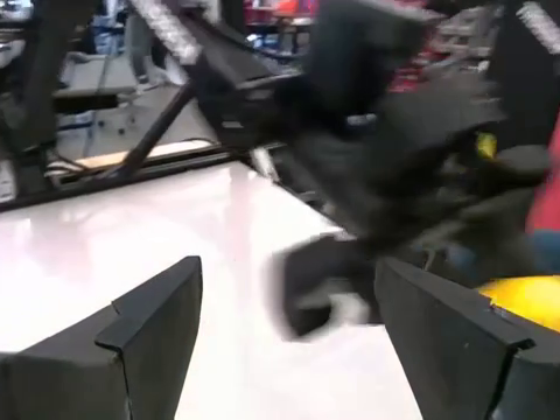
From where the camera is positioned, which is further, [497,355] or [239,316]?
[239,316]

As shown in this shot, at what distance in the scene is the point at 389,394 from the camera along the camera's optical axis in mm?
316

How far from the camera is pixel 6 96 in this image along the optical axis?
479 millimetres

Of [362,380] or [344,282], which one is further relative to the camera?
[362,380]

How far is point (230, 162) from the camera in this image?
0.74m

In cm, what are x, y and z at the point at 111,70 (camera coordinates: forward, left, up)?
(123.3, 56.5, 46.7)

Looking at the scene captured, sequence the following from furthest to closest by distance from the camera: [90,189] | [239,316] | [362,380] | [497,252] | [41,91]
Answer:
[90,189] > [41,91] > [239,316] > [362,380] > [497,252]

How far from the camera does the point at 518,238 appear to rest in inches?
8.20

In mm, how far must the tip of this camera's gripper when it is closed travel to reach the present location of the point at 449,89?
143

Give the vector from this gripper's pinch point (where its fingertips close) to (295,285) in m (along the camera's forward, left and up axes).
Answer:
(0.068, -0.004, -0.015)

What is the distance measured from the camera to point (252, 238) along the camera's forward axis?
0.51 metres

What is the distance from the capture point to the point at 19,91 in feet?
1.53

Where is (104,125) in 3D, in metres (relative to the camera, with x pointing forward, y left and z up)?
(3.327, 1.590, 0.765)

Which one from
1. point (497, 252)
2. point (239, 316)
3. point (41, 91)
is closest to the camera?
point (497, 252)

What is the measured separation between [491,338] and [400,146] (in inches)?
5.48

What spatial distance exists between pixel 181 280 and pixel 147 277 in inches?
14.79

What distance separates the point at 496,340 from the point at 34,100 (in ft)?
1.90

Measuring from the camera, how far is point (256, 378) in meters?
0.32

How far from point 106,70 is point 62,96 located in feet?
0.96

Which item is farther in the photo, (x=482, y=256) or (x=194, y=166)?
(x=194, y=166)

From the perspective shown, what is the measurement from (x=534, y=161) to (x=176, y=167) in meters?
0.58

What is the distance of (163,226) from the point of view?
20.83 inches

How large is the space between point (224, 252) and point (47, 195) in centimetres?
31.8

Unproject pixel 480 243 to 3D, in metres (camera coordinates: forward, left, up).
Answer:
(0.215, -0.110, -0.019)

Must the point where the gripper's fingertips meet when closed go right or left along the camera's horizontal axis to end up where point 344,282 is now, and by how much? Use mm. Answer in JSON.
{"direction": "right", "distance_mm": 27}

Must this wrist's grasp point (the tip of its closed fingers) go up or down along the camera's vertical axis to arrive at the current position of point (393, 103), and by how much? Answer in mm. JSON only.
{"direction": "up", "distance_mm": 74}

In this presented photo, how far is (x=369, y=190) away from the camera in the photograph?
0.21 meters
